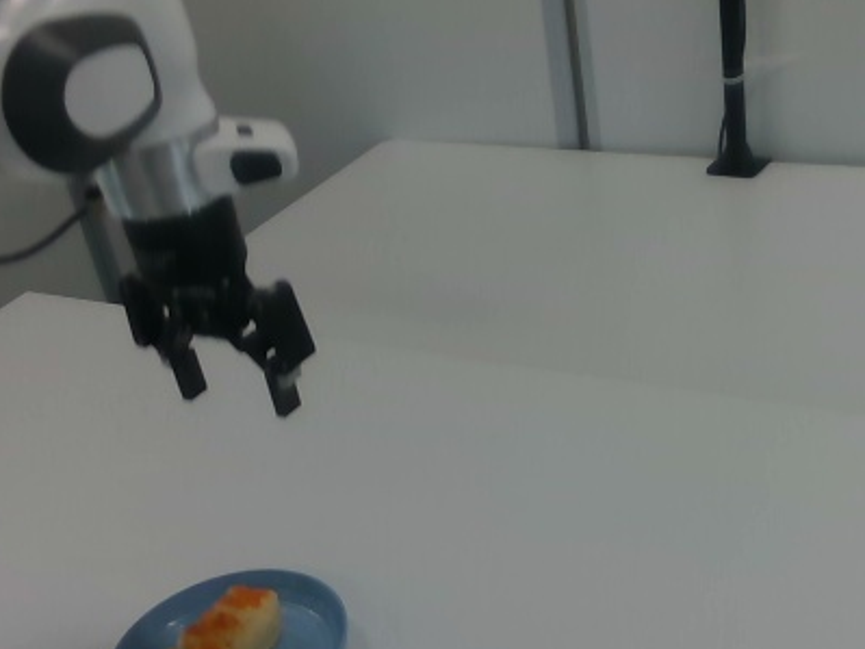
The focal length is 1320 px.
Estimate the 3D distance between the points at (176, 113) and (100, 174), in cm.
6.7
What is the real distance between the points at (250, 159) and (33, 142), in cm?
16.0
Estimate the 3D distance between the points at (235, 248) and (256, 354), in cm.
7.6
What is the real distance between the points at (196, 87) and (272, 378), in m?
0.205
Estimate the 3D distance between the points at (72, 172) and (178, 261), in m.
0.123
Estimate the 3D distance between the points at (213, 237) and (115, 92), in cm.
14.0
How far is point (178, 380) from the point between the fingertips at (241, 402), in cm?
5.1
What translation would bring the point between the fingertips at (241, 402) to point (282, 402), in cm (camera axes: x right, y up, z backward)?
3.8, -0.1, 3.5
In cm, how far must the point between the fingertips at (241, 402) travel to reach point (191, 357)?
5.3
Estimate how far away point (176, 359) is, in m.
0.982
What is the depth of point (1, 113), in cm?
72.7
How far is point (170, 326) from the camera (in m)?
0.947
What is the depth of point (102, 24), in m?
0.762
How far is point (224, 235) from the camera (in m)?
0.891
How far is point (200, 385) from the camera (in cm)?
100.6
